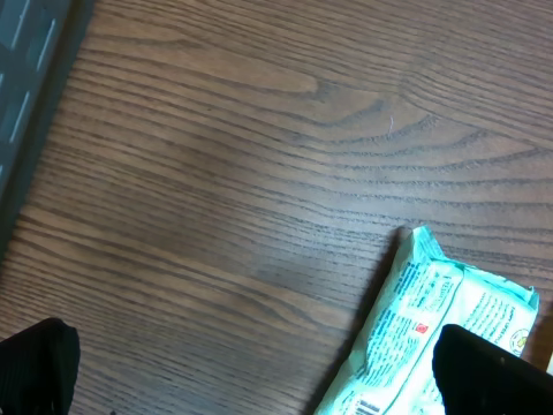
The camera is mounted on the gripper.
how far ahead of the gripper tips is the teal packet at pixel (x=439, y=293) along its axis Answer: roughly 7.4 cm
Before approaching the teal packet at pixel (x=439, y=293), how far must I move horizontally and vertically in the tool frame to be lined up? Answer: right: 9.2 cm, down: 4.5 cm
